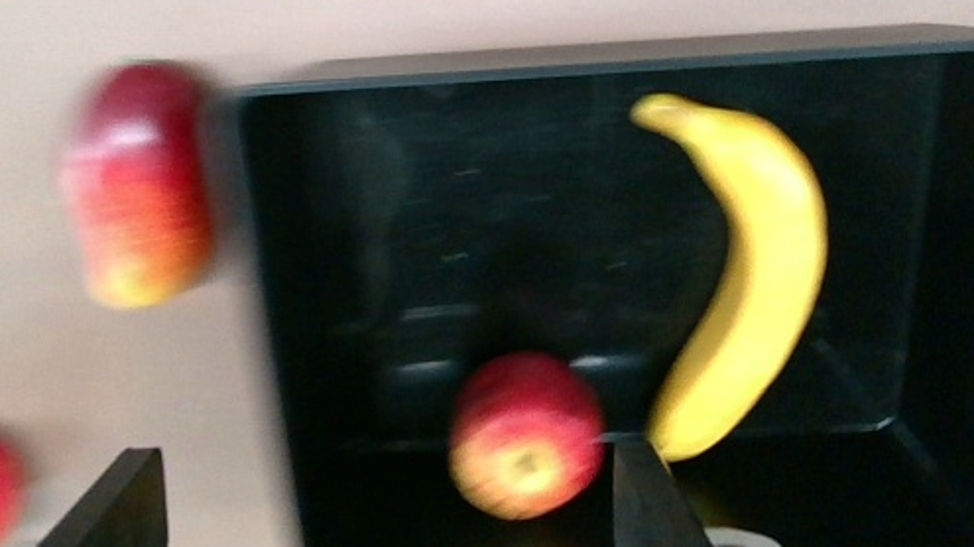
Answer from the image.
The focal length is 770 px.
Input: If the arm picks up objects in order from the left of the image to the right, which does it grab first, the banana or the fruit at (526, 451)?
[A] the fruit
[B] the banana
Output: A
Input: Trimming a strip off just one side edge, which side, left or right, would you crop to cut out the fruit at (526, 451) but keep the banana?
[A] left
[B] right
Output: A
